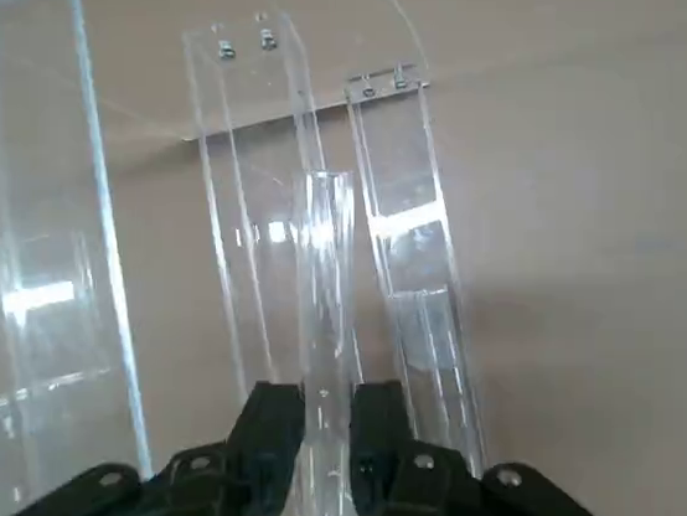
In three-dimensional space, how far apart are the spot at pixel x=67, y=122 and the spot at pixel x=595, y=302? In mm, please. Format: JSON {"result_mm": 356}
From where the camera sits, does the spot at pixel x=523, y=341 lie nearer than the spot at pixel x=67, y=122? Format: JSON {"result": true}
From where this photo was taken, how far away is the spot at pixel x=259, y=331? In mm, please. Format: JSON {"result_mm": 300}
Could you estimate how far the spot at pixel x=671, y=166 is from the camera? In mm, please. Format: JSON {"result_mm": 263}
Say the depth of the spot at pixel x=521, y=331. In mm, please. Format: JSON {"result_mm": 277}
